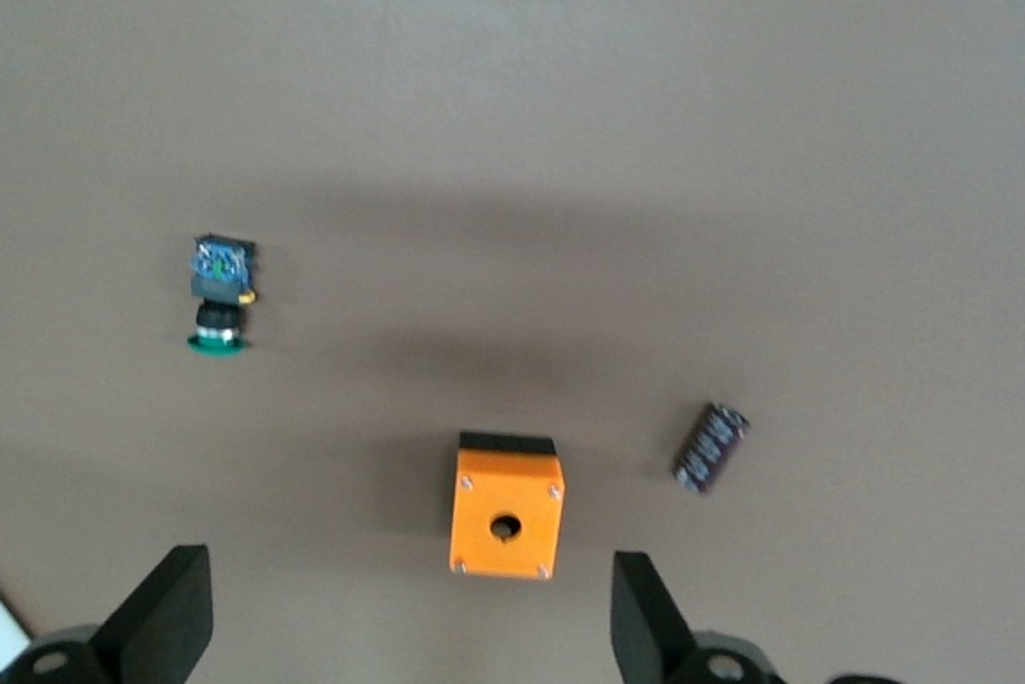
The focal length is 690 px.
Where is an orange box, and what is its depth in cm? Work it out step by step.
Pixel: (507, 479)
Endpoints: (503, 574), (513, 436)
Span in the image = √((513 - 503)² + (574 - 436)²) = 138 px
Real span ≈ 9.6 cm
Depth = focal length × real span / span in the image = 690 × 9.6 / 138 = 48.0 cm
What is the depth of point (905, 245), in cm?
46.4
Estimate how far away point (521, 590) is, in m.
0.555
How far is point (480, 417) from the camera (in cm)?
50.8
